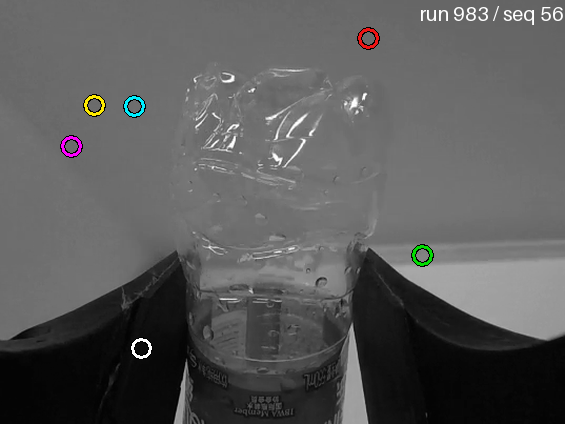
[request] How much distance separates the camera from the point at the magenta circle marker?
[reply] 64.6 centimetres
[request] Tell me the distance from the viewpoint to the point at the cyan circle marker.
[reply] 55.1 centimetres
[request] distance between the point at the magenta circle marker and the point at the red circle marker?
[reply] 47.6 centimetres
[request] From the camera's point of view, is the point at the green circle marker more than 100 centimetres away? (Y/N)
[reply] N
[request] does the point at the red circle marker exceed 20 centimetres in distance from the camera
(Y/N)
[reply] Y
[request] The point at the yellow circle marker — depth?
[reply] 56.1 centimetres
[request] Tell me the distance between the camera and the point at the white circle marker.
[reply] 9.2 centimetres
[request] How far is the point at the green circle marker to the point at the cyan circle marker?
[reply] 47.9 centimetres
